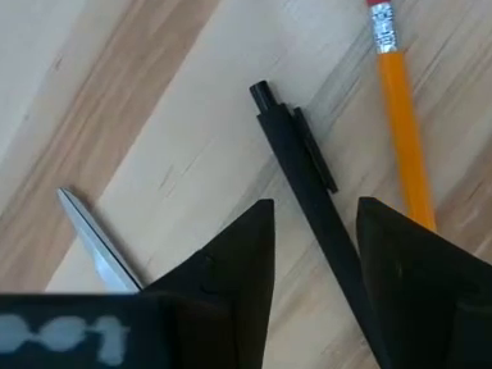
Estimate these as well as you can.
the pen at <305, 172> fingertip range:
2.3 centimeters
